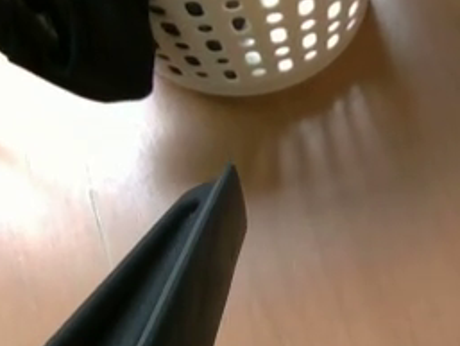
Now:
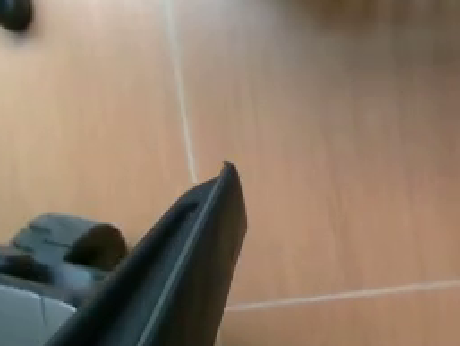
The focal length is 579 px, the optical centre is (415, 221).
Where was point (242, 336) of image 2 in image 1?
out of view
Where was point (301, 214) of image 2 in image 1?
out of view
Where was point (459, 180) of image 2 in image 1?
[387, 300]
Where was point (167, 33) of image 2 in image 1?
[98, 233]
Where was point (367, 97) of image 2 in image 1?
[289, 248]
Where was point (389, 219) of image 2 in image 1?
out of view
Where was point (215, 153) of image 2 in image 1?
hidden
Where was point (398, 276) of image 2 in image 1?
out of view
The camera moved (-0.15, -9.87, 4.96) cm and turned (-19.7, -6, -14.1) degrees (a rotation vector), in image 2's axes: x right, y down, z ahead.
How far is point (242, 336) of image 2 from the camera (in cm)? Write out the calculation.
In image 1: out of view, so can't triangulate
Depth: about 65.6 cm
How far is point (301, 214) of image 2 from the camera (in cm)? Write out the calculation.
In image 1: out of view, so can't triangulate
Depth: about 63.8 cm
